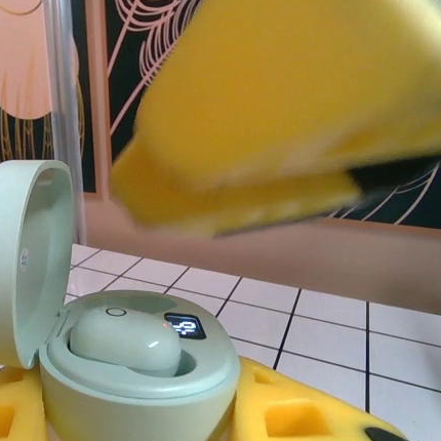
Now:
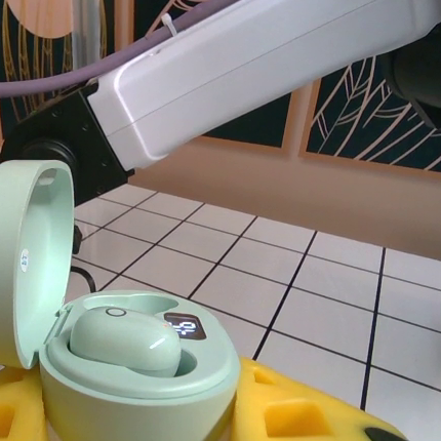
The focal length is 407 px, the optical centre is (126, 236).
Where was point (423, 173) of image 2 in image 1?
[393, 228]
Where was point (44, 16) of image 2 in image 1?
[24, 100]
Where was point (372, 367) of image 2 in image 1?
hidden
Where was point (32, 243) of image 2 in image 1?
moved
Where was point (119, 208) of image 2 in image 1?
[105, 277]
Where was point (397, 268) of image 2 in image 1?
[382, 322]
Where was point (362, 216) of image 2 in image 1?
[342, 271]
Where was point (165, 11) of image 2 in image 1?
[138, 90]
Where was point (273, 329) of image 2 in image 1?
hidden
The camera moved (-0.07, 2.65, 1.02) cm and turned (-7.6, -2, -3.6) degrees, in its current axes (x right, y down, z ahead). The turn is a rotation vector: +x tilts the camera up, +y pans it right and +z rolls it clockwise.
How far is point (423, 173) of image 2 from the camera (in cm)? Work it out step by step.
Same point in image 1: (393, 228)
Lens distortion: small
Without the rotation = (393, 228) rotated by (7.6, 2, 3.6) degrees = (418, 191)
Disparity in y = 191 - 173 = 18 px
Pixels from centre = 191 - 236 = -45 px
Depth = (focal length * move down - pixels from centre * move ahead) / disparity = (407 * 2.65 - (-45) * 1.02) / 18 = (1078.55 - (-45.9)) / 18 = 1124.45 / 18 = 62.5 cm
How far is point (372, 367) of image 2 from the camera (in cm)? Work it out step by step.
Same point in image 1: hidden, so can't triangulate
Estimated depth: about 40.3 cm
